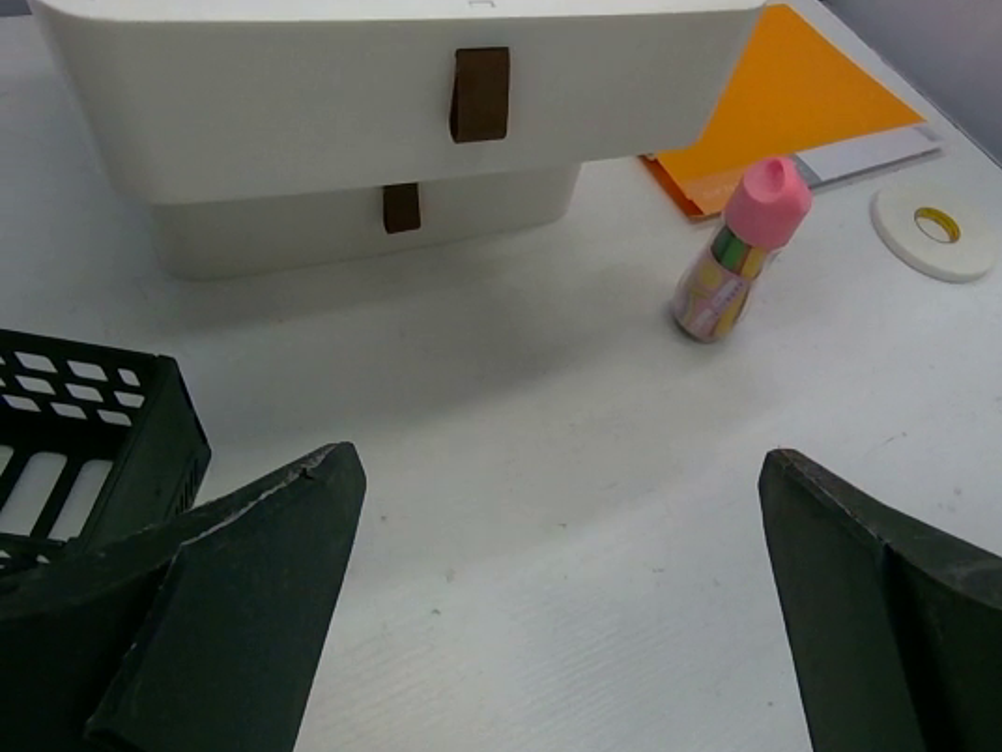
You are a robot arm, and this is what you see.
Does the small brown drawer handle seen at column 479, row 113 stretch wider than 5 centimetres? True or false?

False.

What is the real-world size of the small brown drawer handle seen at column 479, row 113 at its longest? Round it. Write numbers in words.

Three centimetres.

